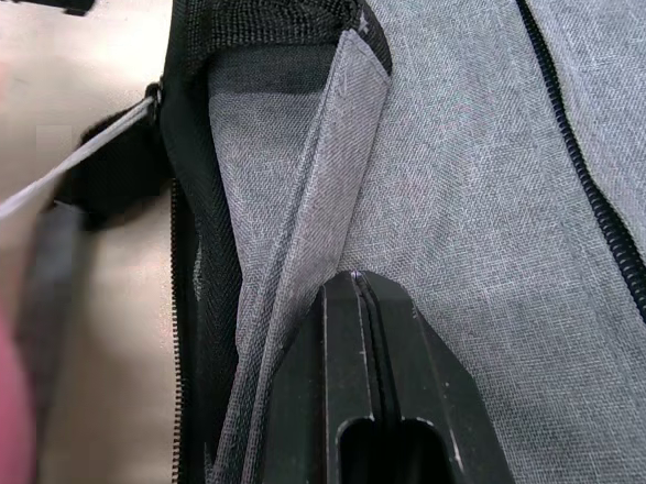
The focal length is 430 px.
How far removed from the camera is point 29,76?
0.475ft

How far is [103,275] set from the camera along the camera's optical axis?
0.390 ft

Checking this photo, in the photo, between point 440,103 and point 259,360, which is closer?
point 259,360

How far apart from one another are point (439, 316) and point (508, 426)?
0.082ft

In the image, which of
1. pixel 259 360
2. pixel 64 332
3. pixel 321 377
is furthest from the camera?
pixel 64 332

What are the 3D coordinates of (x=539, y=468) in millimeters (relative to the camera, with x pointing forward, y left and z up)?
(80, -41, -42)

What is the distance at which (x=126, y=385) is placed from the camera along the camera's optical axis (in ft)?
0.346

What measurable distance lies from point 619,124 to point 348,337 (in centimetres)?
8.9

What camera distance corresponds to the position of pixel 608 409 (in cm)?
8.2

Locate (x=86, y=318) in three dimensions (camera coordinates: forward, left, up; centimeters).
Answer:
(11.3, 6.3, -2.1)

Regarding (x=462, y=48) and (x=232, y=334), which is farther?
(x=462, y=48)

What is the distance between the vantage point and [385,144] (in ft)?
0.373

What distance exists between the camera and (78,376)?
105mm

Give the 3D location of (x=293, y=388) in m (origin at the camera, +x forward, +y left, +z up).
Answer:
(0.062, 0.004, -0.022)

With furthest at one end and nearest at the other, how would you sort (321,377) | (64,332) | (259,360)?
(64,332) → (259,360) → (321,377)

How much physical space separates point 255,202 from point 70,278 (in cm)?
6.0

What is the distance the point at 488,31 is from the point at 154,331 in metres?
0.125

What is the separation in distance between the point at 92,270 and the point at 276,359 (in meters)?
0.069

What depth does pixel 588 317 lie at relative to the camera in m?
0.090

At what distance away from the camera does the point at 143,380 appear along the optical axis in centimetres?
10.7

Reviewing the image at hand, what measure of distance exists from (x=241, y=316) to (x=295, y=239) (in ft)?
0.065

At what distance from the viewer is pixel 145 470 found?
0.097 meters

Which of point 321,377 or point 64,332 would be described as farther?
point 64,332
